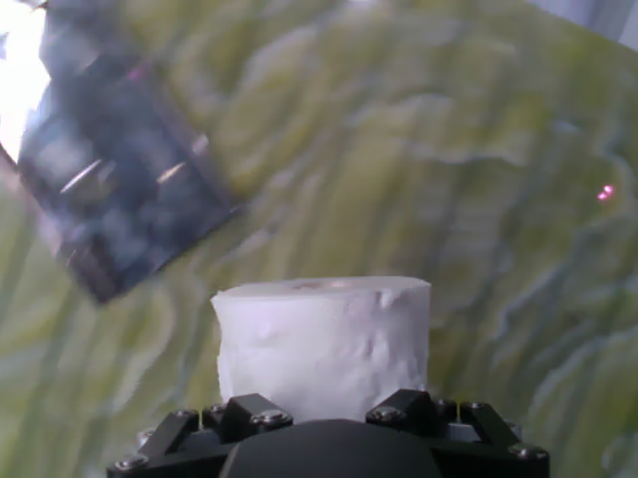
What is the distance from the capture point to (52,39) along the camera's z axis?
1.203 ft

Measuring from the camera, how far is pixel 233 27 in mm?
366

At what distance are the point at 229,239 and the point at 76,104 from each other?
0.121 m

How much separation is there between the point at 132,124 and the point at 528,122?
0.794ft

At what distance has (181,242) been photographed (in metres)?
0.367

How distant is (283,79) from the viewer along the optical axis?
0.367m

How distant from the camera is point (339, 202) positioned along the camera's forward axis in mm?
369

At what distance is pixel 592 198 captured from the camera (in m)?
0.368

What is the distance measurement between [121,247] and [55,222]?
4.2 centimetres

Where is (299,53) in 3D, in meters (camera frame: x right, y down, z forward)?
(-0.012, -0.113, 0.366)

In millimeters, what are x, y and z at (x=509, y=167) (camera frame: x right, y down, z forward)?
(118, -44, 368)

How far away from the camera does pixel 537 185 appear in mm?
368

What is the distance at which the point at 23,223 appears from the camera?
368 millimetres

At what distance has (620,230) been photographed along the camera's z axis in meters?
0.369

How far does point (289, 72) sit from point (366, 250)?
11.9cm

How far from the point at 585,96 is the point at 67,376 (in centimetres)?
36.2

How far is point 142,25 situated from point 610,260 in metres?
0.321

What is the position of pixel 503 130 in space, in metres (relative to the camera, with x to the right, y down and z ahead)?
(0.114, -0.067, 0.367)
